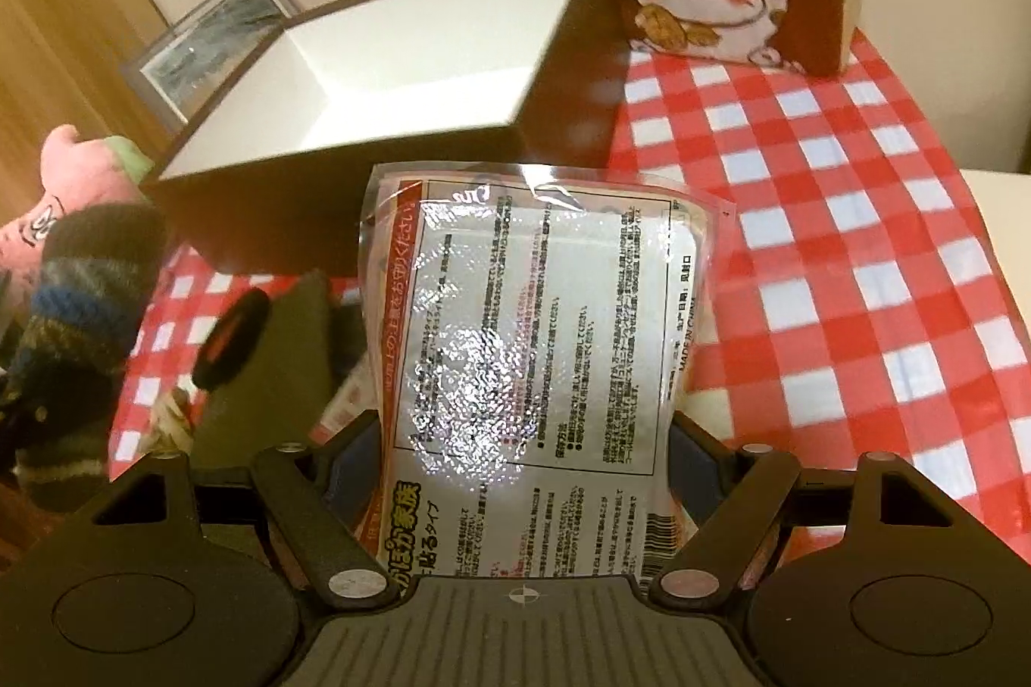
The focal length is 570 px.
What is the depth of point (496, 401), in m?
0.139
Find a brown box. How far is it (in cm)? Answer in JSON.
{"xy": [501, 56], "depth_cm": 49.8}
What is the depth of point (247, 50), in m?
0.591
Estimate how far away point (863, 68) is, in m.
0.367
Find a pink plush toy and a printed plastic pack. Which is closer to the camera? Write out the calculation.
Pink plush toy: at (79, 172), depth ≈ 42.8 cm
Printed plastic pack: at (530, 302), depth ≈ 14.5 cm
Comparison: 14.5 < 42.8
Closer to the camera: printed plastic pack
